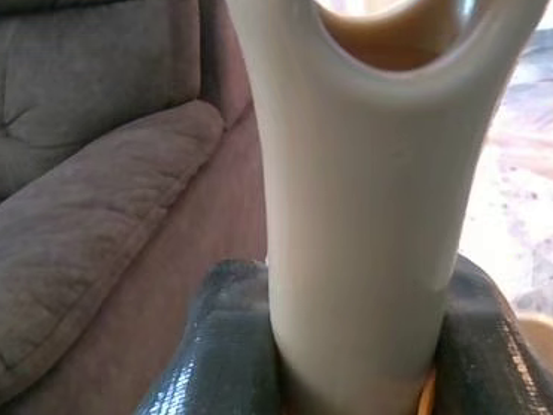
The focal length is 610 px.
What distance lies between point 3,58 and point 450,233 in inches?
45.20

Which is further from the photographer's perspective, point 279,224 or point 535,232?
point 535,232

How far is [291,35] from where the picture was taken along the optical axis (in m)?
0.078

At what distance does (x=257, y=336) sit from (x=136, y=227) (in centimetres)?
77.9

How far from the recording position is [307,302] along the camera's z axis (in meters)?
0.064

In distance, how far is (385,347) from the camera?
2.53 inches

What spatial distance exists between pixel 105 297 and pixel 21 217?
6.81 inches

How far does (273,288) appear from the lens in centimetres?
6.8

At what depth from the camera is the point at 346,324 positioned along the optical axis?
0.063 metres

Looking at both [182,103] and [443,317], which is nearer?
[443,317]

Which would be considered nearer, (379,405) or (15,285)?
(379,405)

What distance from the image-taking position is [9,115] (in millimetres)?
1083

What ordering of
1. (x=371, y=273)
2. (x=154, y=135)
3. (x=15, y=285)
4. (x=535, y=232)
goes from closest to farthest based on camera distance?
(x=371, y=273), (x=15, y=285), (x=154, y=135), (x=535, y=232)

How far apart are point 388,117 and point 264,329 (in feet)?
0.100

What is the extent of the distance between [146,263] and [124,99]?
12.67 inches

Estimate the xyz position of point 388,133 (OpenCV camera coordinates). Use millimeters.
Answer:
(14, -9, 77)

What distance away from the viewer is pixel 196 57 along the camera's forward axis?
3.530ft

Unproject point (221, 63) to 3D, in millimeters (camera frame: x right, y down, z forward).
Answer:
(-99, -262, 1141)

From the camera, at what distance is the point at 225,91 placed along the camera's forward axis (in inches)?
45.27

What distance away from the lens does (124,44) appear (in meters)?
1.011

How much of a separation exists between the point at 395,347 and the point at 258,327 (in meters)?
0.016

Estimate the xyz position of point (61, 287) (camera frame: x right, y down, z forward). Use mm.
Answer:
(-230, 86, 661)

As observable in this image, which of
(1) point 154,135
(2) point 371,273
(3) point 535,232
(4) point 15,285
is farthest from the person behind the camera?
(3) point 535,232
